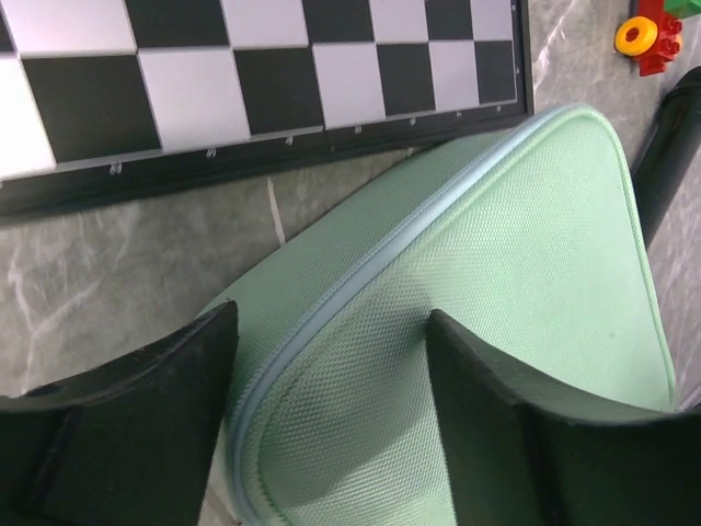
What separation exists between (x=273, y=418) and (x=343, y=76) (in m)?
0.154

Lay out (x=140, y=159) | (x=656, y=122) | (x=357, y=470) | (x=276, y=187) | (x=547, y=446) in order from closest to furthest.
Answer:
1. (x=547, y=446)
2. (x=357, y=470)
3. (x=140, y=159)
4. (x=276, y=187)
5. (x=656, y=122)

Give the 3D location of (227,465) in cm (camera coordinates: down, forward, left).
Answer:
(5.6, 12.0, 3.4)

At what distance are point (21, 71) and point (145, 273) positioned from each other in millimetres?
82

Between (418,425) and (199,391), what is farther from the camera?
(418,425)

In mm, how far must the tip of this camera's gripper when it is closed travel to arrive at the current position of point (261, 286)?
35

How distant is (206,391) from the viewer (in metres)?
0.116

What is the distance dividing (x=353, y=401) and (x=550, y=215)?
112 millimetres

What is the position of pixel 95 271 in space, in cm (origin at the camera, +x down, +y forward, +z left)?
(0.2, 17.1, 10.2)

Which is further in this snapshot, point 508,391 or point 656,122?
point 656,122

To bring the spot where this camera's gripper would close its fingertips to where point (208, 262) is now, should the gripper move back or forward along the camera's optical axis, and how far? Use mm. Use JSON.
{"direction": "forward", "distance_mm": 47}

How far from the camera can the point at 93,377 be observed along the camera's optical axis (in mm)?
85

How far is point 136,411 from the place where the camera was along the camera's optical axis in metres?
0.078

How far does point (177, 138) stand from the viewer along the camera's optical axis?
16.4 centimetres

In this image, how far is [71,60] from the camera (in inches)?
5.61

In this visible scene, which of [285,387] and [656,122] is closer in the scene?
[285,387]

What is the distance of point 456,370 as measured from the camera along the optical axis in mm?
107

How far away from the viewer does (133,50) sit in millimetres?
152

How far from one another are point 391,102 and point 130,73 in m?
0.119

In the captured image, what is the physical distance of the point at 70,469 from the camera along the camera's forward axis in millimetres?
61

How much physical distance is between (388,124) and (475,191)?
83 mm

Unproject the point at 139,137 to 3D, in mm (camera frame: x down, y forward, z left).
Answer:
(-47, 156, 77)

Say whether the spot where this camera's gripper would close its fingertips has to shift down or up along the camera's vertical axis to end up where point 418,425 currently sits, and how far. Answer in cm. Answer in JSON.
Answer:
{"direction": "down", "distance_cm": 3.7}

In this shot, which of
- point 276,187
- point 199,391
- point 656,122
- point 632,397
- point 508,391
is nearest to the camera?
point 508,391

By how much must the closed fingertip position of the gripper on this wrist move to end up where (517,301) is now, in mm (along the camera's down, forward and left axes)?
(-3, 19, -72)

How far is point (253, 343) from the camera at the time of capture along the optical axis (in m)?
0.136

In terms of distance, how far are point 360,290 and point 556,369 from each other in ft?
0.377
